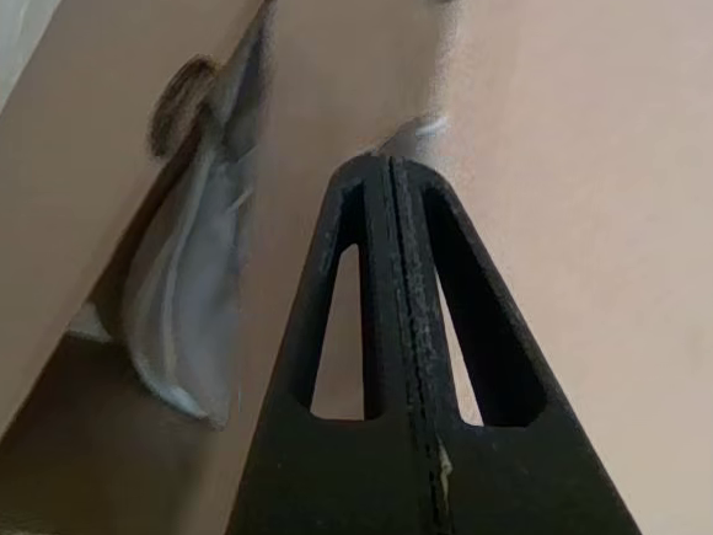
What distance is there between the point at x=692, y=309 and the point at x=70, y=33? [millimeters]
222 millimeters

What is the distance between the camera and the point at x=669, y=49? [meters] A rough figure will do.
0.22 meters

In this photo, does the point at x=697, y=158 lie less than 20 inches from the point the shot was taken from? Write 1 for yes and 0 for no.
1

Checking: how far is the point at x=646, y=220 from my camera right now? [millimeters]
214 millimeters

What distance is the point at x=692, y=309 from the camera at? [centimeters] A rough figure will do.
24 centimeters

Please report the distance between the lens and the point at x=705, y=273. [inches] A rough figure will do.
9 inches

